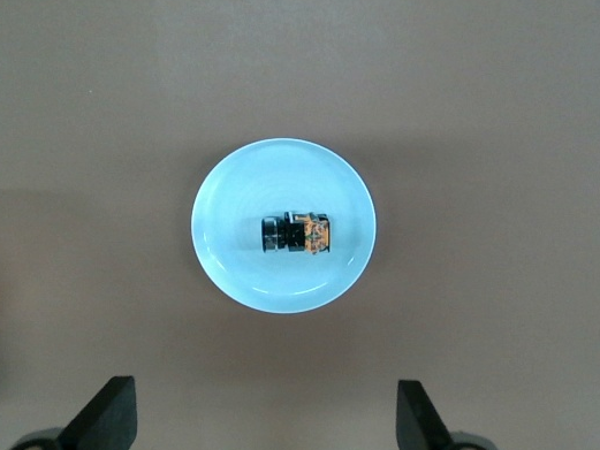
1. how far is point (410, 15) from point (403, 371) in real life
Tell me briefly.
Roughly 15.0 inches.
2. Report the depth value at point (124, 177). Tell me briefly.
Maybe 17.5 inches.
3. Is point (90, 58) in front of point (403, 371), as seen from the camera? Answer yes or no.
yes
